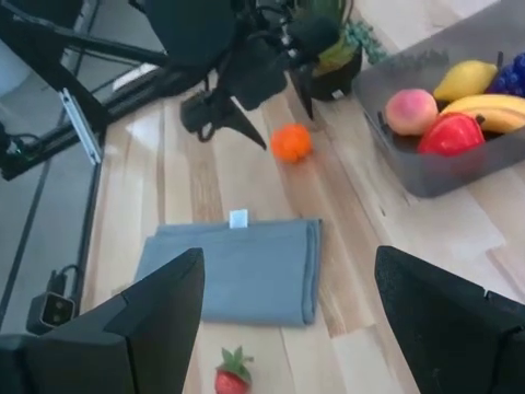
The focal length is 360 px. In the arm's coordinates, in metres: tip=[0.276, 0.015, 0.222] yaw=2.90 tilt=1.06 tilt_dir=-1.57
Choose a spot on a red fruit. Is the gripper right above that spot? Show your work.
Red fruit: pixel (454, 136)
Going straight down, the gripper lands at: (387, 391)
Error right in the image ≈ 0.107 m
Error up in the image ≈ 0.195 m
Image right, in the arm's axes = (cos(yaw), sin(yaw)) = (cos(2.90), sin(2.90)) = (-0.971, 0.239)
Image up, in the arm's axes = (-sin(yaw), cos(yaw)) = (-0.239, -0.971)
Move = error right × image right + error up × image up = 0.107 × (-0.971, 0.239) + 0.195 × (-0.239, -0.971) = (-0.151, -0.164) m
Goal = tip + move = (0.276, 0.015) + (-0.151, -0.164) = (0.125, -0.149) m
Distance to move = √((-0.151)² + (-0.164)²) = 0.223 m
Lined up (within 0.02 m)? 0.223 ≥ 0.02, so no
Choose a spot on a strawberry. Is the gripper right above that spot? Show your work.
Strawberry: pixel (240, 378)
Going straight down, the gripper lands at: (387, 391)
Error right in the image ≈ -0.122 m
Error up in the image ≈ 0.014 m
Image right, in the arm's axes = (cos(yaw), sin(yaw)) = (cos(2.90), sin(2.90)) = (-0.971, 0.239)
Image up, in the arm's axes = (-sin(yaw), cos(yaw)) = (-0.239, -0.971)
Move = error right × image right + error up × image up = -0.122 × (-0.971, 0.239) + 0.014 × (-0.239, -0.971) = (0.115, -0.043) m
Goal = tip + move = (0.276, 0.015) + (0.115, -0.043) = (0.391, -0.028) m
Distance to move = √(0.115² + (-0.043)²) = 0.123 m
Lined up (within 0.02 m)? 0.123 ≥ 0.02, so no
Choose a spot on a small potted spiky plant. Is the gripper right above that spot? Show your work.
Small potted spiky plant: pixel (337, 70)
Going straight down, the gripper lands at: (387, 391)
Error right in the image ≈ 0.019 m (measured in the arm's xy plane; from this camera angle, the point appears left of the landing spot)
Error up in the image ≈ 0.348 m
Image right, in the arm's axes = (cos(yaw), sin(yaw)) = (cos(2.90), sin(2.90)) = (-0.971, 0.239)
Image up, in the arm's axes = (-sin(yaw), cos(yaw)) = (-0.239, -0.971)
Move = error right × image right + error up × image up = 0.019 × (-0.971, 0.239) + 0.348 × (-0.239, -0.971) = (-0.102, -0.333) m
Goal = tip + move = (0.276, 0.015) + (-0.102, -0.333) = (0.174, -0.318) m
Distance to move = √((-0.102)² + (-0.333)²) = 0.348 m
Lined up (within 0.02 m)? 0.348 ≥ 0.02, so no
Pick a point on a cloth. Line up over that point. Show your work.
Cloth: pixel (261, 256)
Going straight down, the gripper lands at: (387, 391)
Error right in the image ≈ -0.104 m
Error up in the image ≈ 0.137 m
Image right, in the arm's axes = (cos(yaw), sin(yaw)) = (cos(2.90), sin(2.90)) = (-0.971, 0.239)
Image up, in the arm's axes = (-sin(yaw), cos(yaw)) = (-0.239, -0.971)
Move = error right × image right + error up × image up = -0.104 × (-0.971, 0.239) + 0.137 × (-0.239, -0.971) = (0.068, -0.158) m
Goal = tip + move = (0.276, 0.015) + (0.068, -0.158) = (0.344, -0.143) m
Distance to move = √(0.068² + (-0.158)²) = 0.172 m
Lined up already (within 0.02 m)? 0.172 ≥ 0.02, so no
